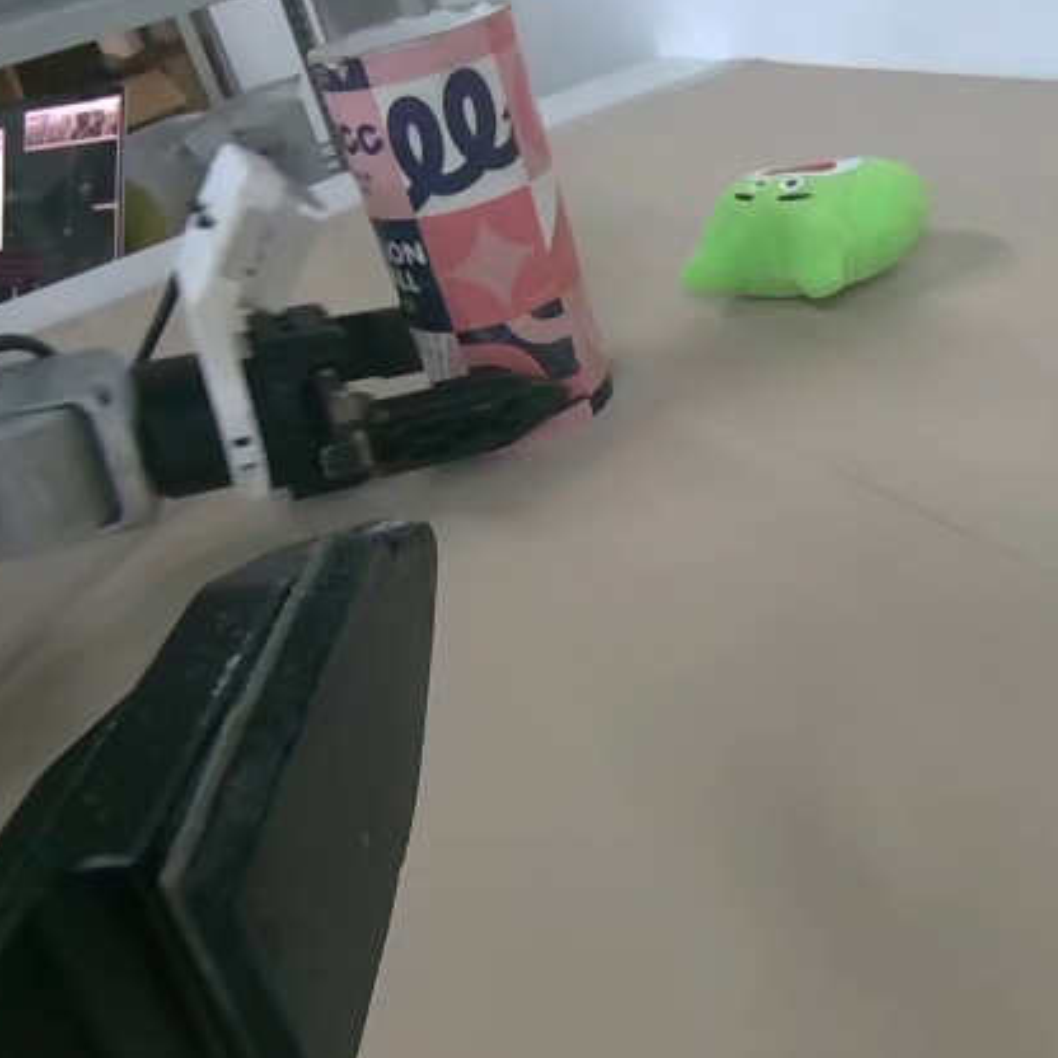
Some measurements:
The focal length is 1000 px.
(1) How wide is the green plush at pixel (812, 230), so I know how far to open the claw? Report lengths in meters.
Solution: About 0.056 meters, judging by the image.
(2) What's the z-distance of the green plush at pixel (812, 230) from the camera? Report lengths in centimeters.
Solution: The green plush at pixel (812, 230) sits about 42.6 centimeters away.
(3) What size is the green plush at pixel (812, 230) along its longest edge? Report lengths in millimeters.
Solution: My estimate is 100 millimeters.
